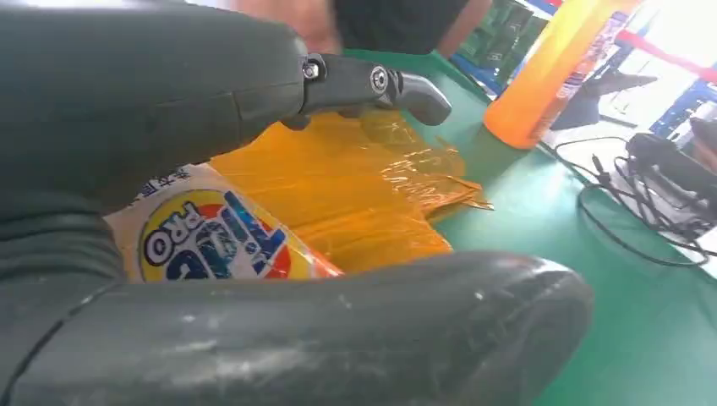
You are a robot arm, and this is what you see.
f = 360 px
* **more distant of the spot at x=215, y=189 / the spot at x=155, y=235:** the spot at x=215, y=189
